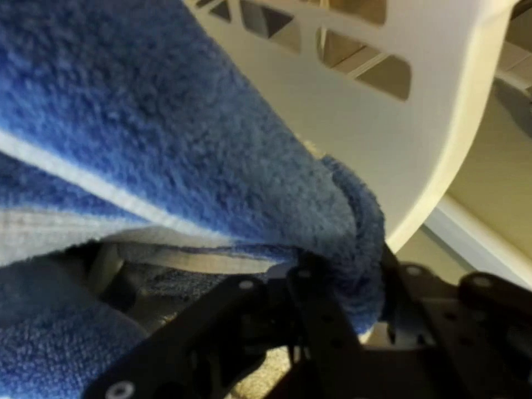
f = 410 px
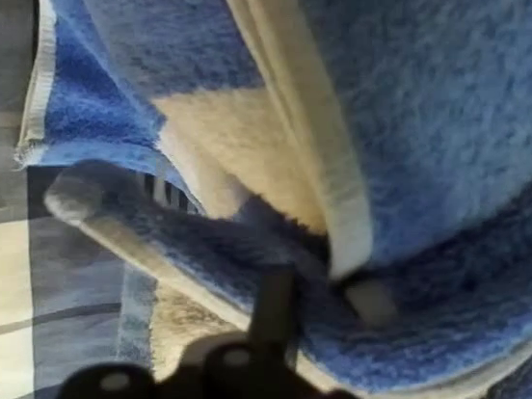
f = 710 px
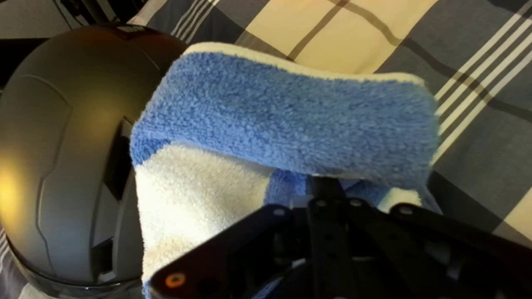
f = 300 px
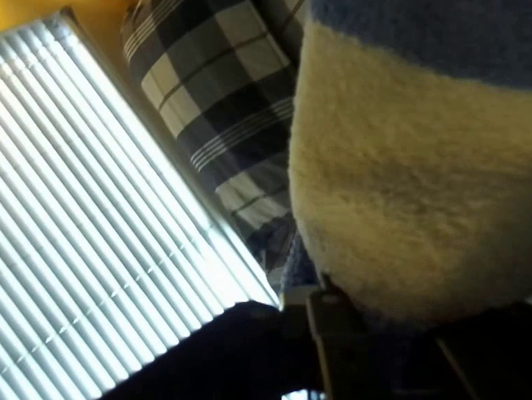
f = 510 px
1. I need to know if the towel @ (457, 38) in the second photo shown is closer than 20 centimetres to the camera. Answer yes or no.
Yes.
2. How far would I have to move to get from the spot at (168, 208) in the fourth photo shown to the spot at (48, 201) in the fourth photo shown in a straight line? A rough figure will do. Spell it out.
Thirty-nine centimetres.
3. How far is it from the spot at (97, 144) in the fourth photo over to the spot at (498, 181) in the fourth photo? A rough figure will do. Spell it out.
One hundred seventy-four centimetres.
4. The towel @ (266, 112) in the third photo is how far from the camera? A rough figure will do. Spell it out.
Fifteen centimetres.
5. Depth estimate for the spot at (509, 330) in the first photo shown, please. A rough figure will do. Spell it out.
Eleven centimetres.
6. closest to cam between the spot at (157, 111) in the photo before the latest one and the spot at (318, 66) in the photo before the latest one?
The spot at (157, 111) in the photo before the latest one.
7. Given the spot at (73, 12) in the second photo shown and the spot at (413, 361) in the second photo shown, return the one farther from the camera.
The spot at (73, 12) in the second photo shown.
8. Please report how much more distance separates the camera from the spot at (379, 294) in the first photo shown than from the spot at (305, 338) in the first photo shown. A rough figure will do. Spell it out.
Five centimetres.
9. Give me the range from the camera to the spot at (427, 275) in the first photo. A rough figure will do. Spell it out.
Thirteen centimetres.
